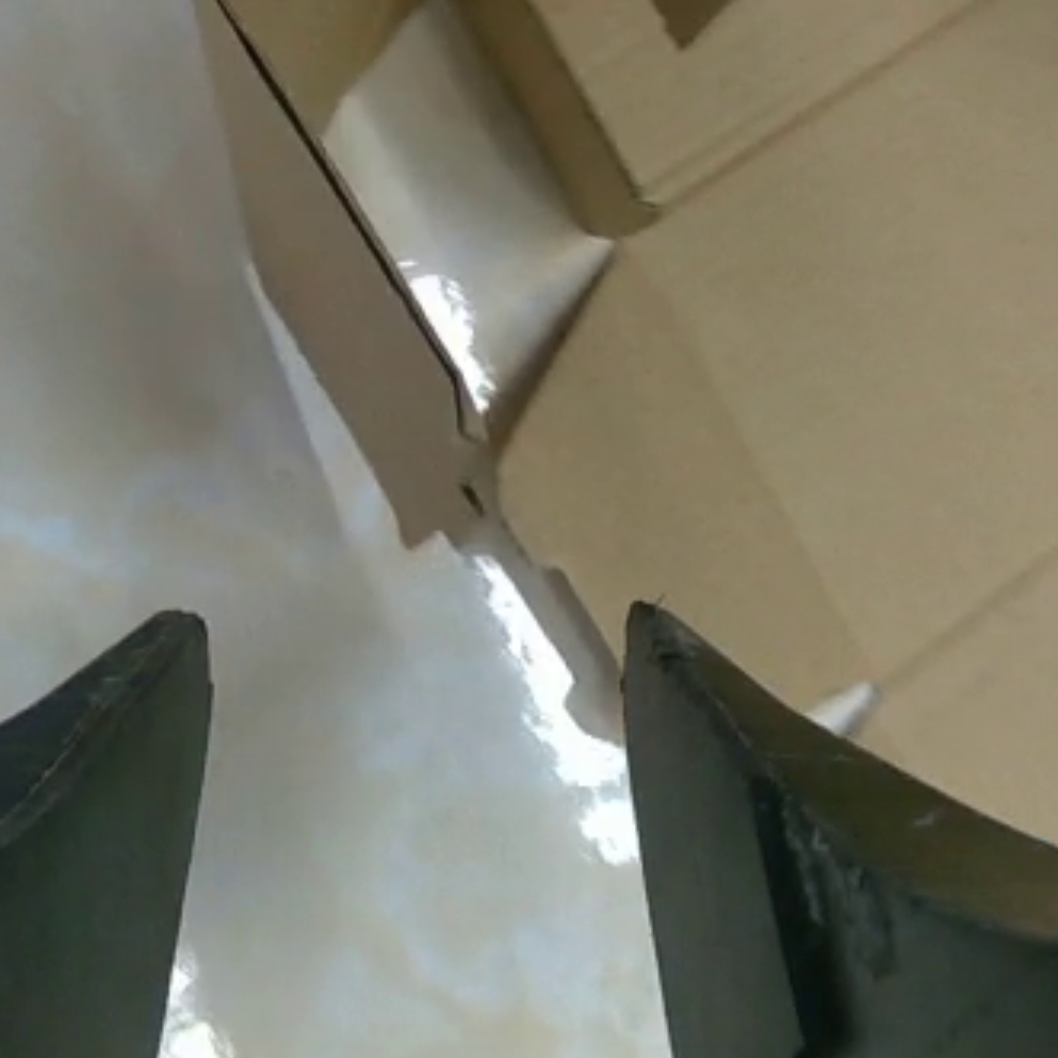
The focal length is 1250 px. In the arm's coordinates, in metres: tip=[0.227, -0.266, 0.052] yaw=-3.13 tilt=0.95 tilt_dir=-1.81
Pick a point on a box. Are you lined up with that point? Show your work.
Box: pixel (957, 65)
Spot straight below the gripper: (328, 619)
Offset right in the image: about 0.113 m
Offset up in the image: about 0.096 m
Image right, in the arm's axes = (cos(yaw), sin(yaw)) = (cos(-3.13), sin(-3.13)) = (-1.000, -0.012)
Image up, in the arm's axes = (-sin(yaw), cos(yaw)) = (0.012, -1.000)
Move = offset right * image right + offset up * image up = 0.113 * (-1.000, -0.012) + 0.096 * (0.012, -1.000) = (-0.112, -0.097) m
Target = tip + move = (0.227, -0.266) + (-0.112, -0.097) = (0.115, -0.363) m
Distance to move = sqrt((-0.112)^2 + (-0.097)^2) = 0.148 m
Lined up (within 0.02 m)? 0.148 >= 0.02, so no
